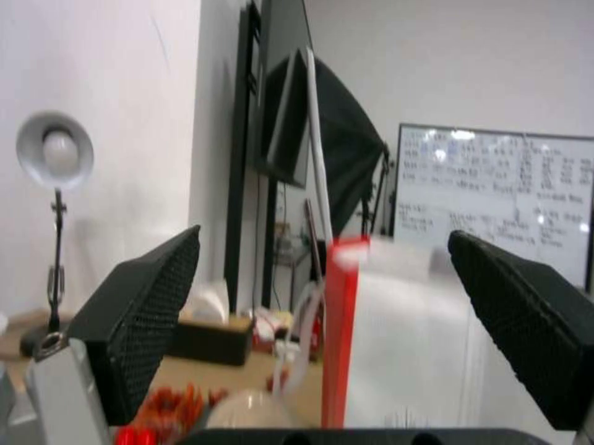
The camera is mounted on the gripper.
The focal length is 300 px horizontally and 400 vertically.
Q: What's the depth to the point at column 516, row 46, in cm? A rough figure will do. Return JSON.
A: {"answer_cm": 228}
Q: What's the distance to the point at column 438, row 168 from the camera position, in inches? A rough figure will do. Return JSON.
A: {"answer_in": 93}
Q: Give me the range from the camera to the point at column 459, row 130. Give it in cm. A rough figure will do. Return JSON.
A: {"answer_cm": 233}
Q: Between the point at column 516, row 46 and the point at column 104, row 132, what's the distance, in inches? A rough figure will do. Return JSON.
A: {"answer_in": 110}
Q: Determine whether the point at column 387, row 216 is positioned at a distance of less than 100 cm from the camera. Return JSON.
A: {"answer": false}
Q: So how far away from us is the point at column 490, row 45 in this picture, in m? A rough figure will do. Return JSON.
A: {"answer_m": 2.32}
